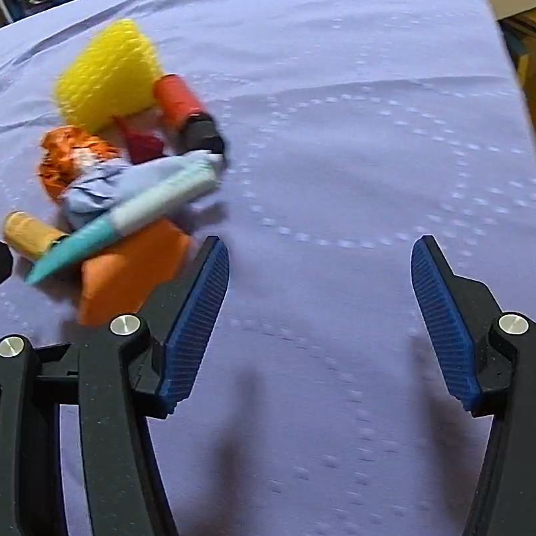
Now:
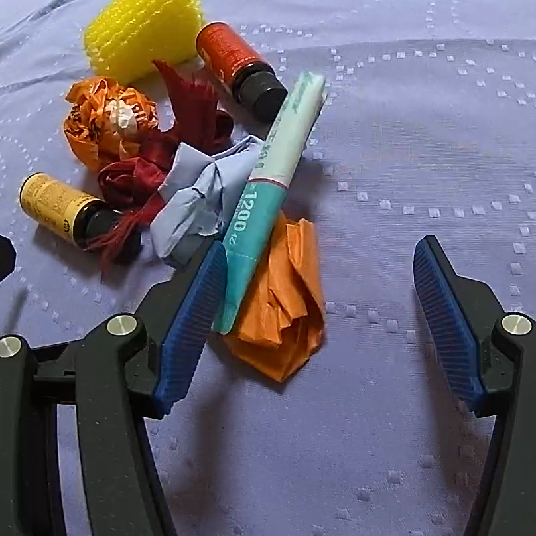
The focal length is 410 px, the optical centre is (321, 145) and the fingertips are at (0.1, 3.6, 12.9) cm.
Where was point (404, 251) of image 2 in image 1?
[320, 278]
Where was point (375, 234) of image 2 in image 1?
[292, 263]
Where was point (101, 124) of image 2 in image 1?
[68, 169]
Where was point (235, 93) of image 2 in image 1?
[182, 140]
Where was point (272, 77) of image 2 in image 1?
[211, 126]
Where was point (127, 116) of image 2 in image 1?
[90, 162]
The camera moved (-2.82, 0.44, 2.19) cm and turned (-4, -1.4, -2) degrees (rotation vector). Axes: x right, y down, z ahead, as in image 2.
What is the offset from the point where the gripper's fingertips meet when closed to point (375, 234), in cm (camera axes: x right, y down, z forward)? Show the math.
Match in image 1: (292, 263)
Lens distortion: small
Without the rotation = (292, 263) rotated by (4, 1.4, 2) degrees = (299, 232)
Disparity in x = 299 - 375 = -76 px
Pixels from centre = 299 - 321 = -22 px
Depth = (focal length · move right - pixels from centre · move ahead) / disparity = (410 · (-2.82) - (-22) · 2.19) / (-76) = (-1156.2 - (-48.18)) / (-76) = -1108.02 / (-76) = 14.6 cm
Right of the camera = (x - centre x) · depth / focal length = (375 - 321) · 14.6 / 410 = 1.9 cm
Down from the camera = (y - centre y) · depth / focal length = (234 - 145) · 14.6 / 410 = 3.2 cm
From the fingertips = (right, down, depth) - fingertips = (1.9, 3.2, 14.6) - (0.1, 3.6, 12.9) = (1.8, -0.4, 1.7) cm
Would closing now pinch that exact spot? no
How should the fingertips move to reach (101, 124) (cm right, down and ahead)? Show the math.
Match in image 1: (68, 169)
Lens distortion: too large to triangulate
Depth ≈ 15.8 cm
Right of the camera ≈ -9.5 cm
Down from the camera ≈ -0.9 cm
From the fingertips = (right, down, depth) - fingertips = (-9.5, -0.9, 15.8) - (0.1, 3.6, 12.9) = (-9.6, -4.5, 2.9) cm
Would closing now pinch that exact spot? no
